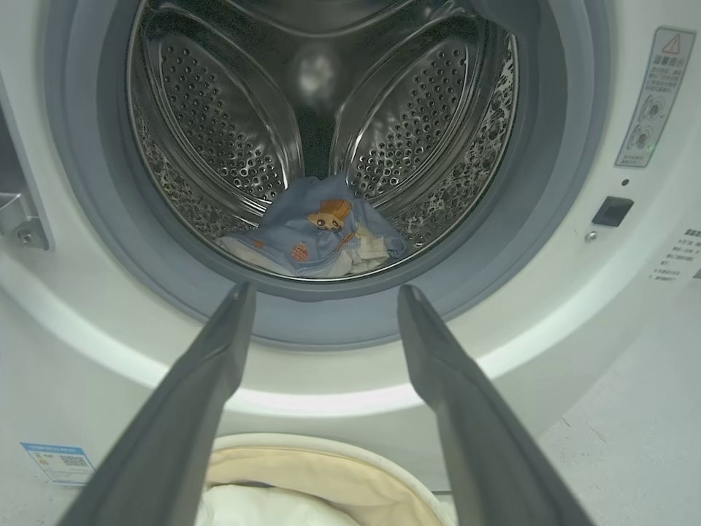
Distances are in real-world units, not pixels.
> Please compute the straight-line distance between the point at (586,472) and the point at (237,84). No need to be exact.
About 85 centimeters, straight-line.
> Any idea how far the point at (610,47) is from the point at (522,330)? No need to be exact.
I'd say 23 centimeters.
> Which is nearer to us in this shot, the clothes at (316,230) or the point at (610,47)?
I'd say the point at (610,47).
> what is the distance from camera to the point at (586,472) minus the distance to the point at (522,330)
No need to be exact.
Around 29 centimeters deeper.
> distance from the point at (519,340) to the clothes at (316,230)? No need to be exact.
It's about 24 centimeters.
